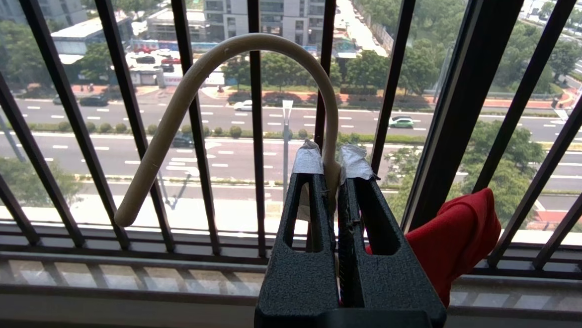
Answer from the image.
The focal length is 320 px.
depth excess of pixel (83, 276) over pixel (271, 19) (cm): 24.7
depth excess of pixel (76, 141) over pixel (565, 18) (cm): 17.8
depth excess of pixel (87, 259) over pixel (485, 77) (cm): 27.2
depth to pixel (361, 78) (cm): 52.8
